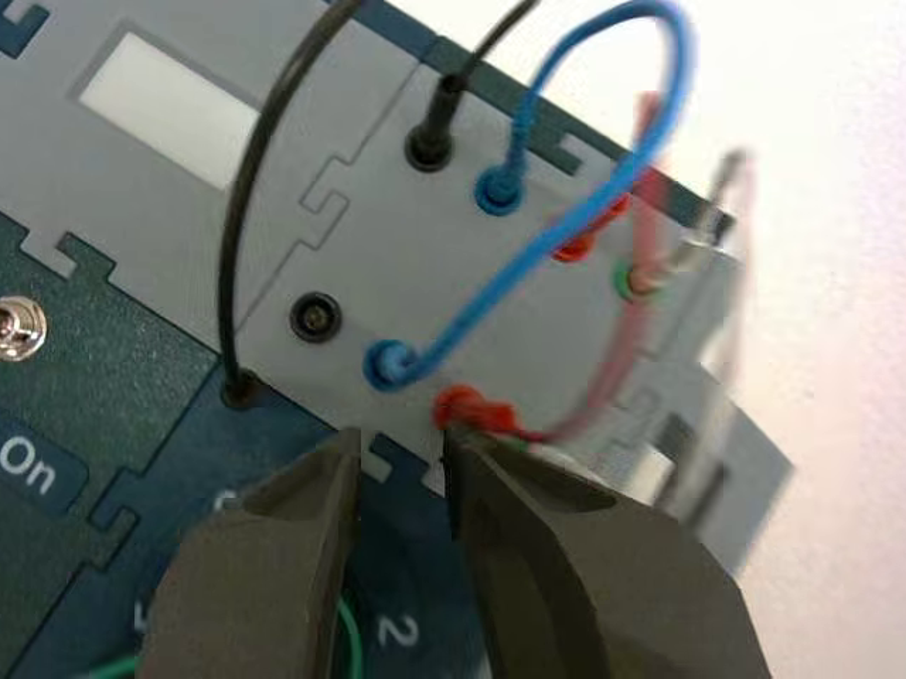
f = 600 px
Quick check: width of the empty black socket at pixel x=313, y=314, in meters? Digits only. 0.013
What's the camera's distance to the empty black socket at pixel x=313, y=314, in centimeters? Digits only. 15.9
